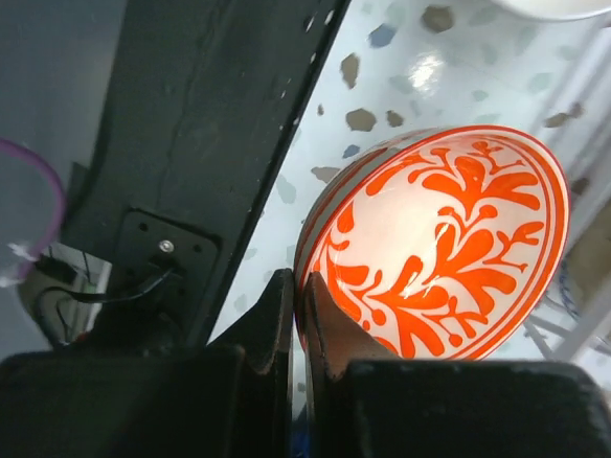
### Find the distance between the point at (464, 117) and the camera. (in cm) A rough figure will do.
I'd estimate 25 centimeters.

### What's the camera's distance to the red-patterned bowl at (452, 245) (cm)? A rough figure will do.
Close to 17 centimeters.

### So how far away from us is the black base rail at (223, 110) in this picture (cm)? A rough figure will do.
26 centimeters, roughly.

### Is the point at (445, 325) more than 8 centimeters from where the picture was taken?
Yes.

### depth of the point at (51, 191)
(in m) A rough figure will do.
The point at (51, 191) sits about 0.28 meters away.

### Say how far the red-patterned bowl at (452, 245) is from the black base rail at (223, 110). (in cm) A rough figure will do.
About 16 centimeters, straight-line.

